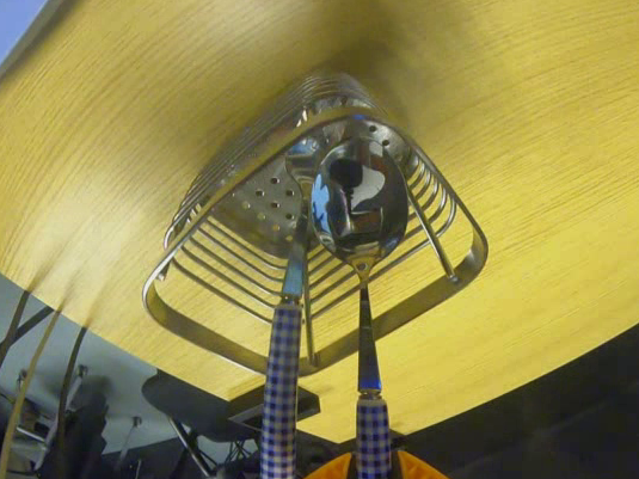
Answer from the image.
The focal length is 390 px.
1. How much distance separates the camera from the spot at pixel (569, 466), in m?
about 0.475 m
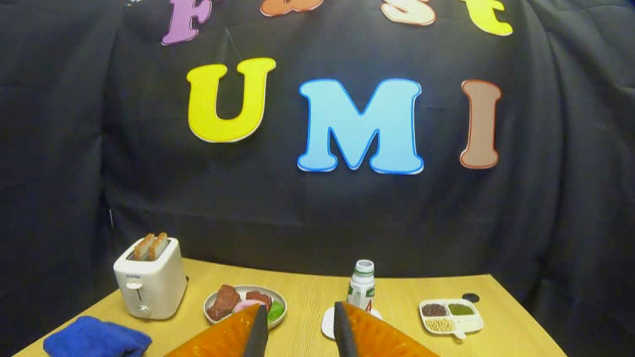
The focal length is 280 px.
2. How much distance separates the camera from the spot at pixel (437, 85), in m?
about 0.692 m
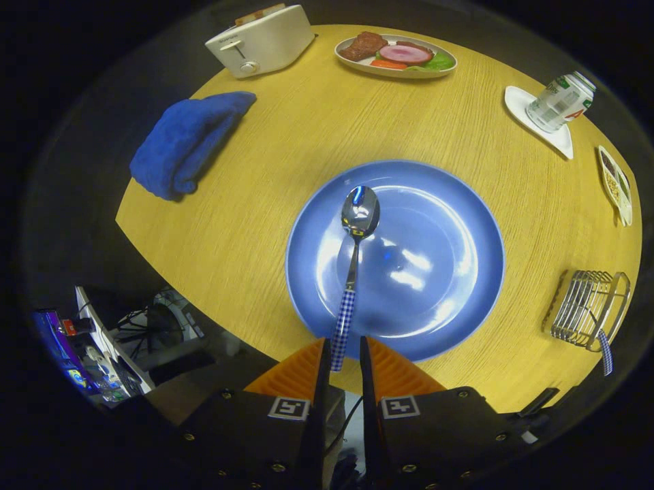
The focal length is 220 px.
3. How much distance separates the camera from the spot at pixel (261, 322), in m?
about 0.229 m
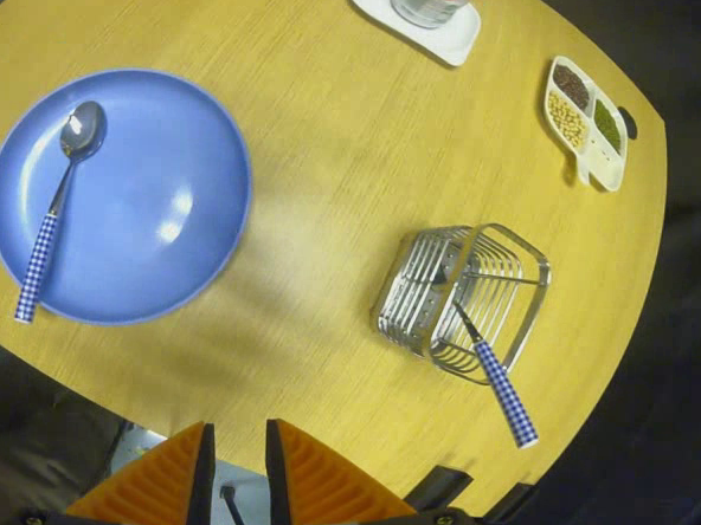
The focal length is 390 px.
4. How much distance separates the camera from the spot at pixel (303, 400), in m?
about 0.300 m
